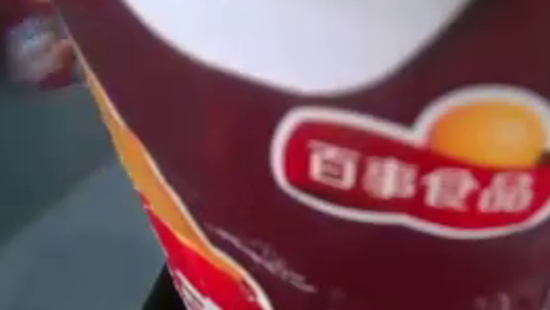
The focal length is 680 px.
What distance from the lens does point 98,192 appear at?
0.370 m

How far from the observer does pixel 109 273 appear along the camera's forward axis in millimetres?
336

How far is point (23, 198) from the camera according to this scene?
0.359m

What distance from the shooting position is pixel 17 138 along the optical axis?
0.385m

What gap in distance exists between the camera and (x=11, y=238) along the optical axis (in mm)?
342

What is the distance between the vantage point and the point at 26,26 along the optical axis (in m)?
0.367

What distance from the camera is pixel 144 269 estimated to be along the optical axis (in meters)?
0.341
